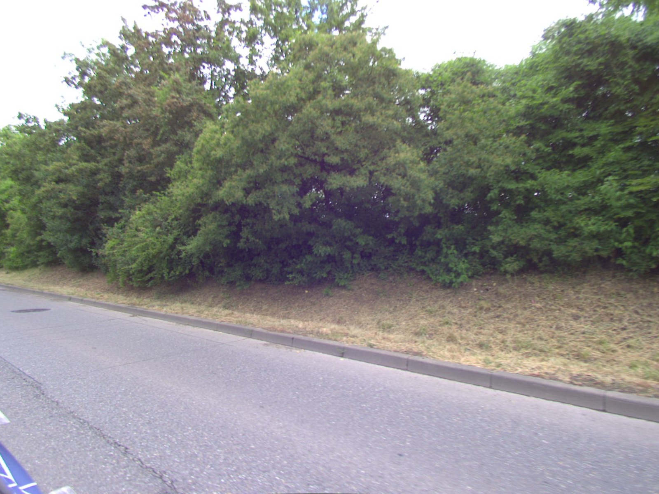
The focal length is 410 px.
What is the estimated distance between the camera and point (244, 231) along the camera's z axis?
10300mm

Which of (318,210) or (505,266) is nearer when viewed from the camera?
(505,266)

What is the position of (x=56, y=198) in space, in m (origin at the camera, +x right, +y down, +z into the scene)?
(-11.12, -1.92, 16.45)

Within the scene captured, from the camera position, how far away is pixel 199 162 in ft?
32.1

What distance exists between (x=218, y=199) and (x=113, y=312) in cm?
428

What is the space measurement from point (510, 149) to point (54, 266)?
24048 millimetres

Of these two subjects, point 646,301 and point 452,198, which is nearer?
point 646,301

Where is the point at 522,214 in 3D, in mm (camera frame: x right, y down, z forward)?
(3355, -548, 7236)

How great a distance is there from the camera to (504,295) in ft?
22.4

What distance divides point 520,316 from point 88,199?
17.7 metres

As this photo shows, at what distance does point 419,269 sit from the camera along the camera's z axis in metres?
8.22

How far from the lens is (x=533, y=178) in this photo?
6.76 metres

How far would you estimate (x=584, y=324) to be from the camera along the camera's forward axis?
5755 mm

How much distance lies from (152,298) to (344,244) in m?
6.54

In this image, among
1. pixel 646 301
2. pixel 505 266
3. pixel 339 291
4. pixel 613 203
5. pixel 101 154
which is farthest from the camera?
pixel 101 154

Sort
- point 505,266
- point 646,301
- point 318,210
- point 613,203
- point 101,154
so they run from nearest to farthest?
1. point 646,301
2. point 613,203
3. point 505,266
4. point 318,210
5. point 101,154

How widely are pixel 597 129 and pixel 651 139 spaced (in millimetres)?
800

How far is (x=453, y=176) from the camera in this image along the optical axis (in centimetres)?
727

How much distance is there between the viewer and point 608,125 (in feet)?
21.4

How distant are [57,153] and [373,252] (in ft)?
55.8

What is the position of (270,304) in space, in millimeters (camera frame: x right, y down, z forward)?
(-1375, 1287, 9463)

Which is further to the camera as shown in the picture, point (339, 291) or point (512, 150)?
point (339, 291)

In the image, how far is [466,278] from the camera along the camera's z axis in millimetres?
7102
